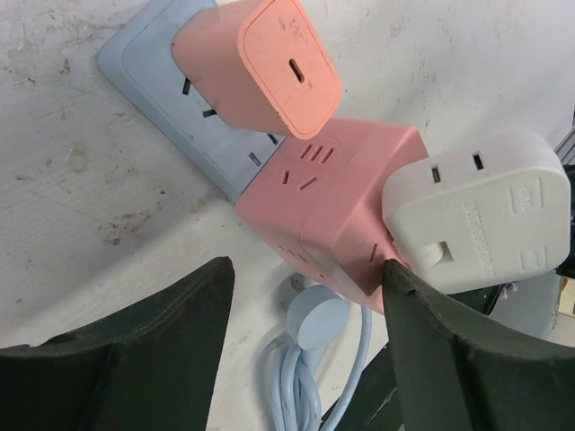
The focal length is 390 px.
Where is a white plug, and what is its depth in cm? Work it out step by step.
Pixel: (475, 211)
Edge pixels: (391, 233), (570, 192)
Apparent size = sqrt((570 - 391)^2 + (233 - 192)^2) = 184 px
Real size: about 5.7 cm
Depth = focal length * real size / apparent size = 390 * 5.7 / 184 = 12.1 cm
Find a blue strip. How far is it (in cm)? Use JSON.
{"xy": [143, 58], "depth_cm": 13.6}
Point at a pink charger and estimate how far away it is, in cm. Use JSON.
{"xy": [255, 63], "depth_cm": 11.0}
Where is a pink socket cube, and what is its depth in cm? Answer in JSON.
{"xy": [318, 206], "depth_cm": 14.0}
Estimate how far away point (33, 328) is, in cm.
14.9
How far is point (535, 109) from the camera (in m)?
0.475
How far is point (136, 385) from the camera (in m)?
0.072
